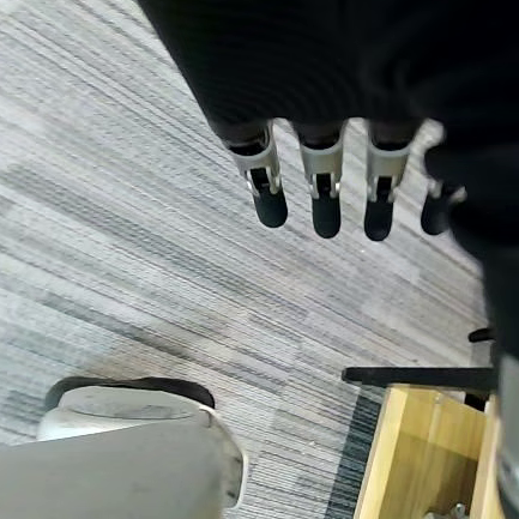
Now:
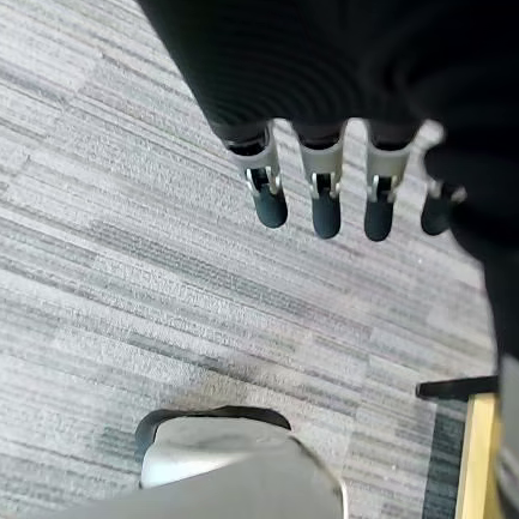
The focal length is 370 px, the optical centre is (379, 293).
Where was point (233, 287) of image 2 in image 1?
[168, 255]
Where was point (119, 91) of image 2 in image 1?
[58, 22]
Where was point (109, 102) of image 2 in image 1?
[45, 33]
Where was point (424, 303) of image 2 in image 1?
[362, 292]
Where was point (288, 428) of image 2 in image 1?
[210, 402]
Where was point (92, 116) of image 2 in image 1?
[24, 46]
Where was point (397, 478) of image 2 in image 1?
[314, 454]
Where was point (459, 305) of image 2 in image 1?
[393, 296]
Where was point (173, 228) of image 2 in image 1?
[105, 184]
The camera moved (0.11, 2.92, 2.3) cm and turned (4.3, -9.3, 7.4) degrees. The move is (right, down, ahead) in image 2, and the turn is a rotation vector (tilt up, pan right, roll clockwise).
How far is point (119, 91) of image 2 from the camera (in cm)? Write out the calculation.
Same point in image 1: (58, 22)
Lens distortion: too large to triangulate
Estimated depth ≈ 53.2 cm
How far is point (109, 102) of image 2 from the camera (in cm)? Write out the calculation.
Same point in image 1: (45, 33)
Lens distortion: too large to triangulate
Estimated depth ≈ 52.3 cm
